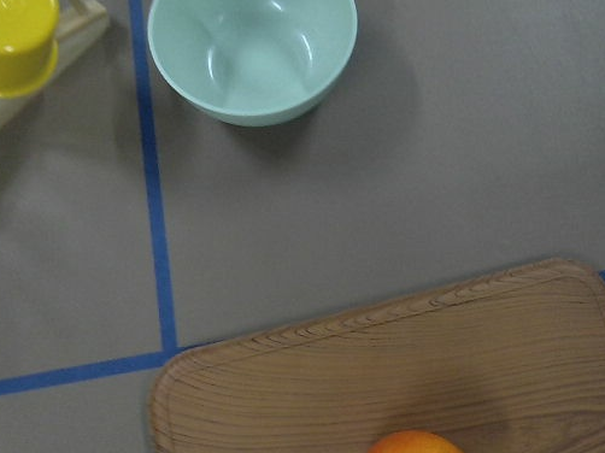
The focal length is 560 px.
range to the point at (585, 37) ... 0.414 meters
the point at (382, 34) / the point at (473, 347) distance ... 0.239 meters
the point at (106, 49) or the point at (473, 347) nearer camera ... The point at (473, 347)
